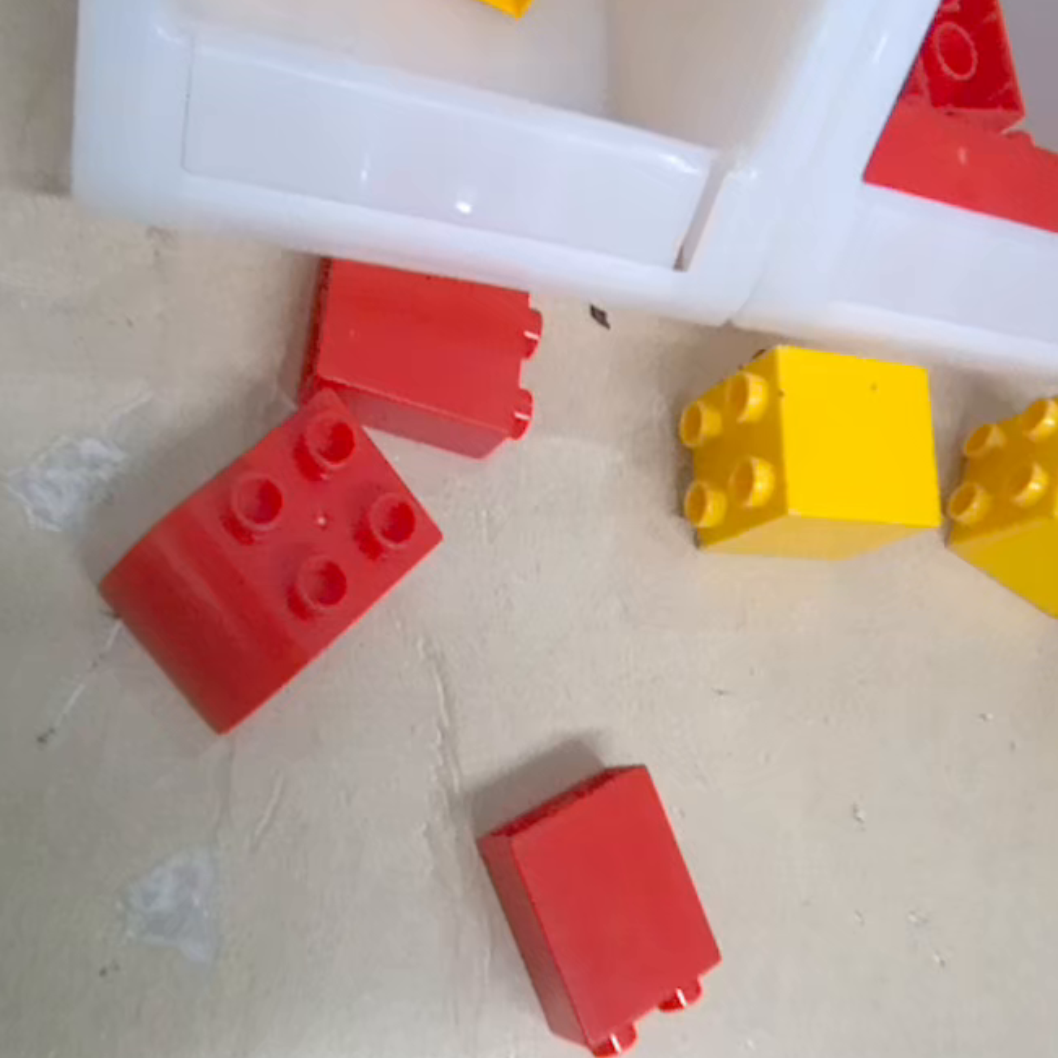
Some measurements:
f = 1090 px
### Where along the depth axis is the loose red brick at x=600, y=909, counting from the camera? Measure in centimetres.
About 19.6 centimetres from the camera.

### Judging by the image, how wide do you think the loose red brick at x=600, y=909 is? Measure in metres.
Maybe 0.034 metres.

